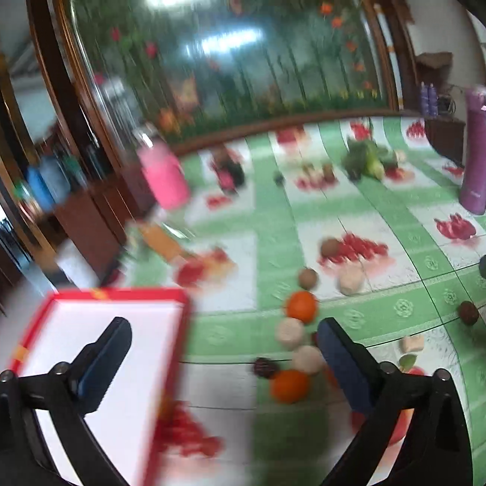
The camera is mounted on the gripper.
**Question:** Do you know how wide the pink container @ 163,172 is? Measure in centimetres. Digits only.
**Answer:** 7.9

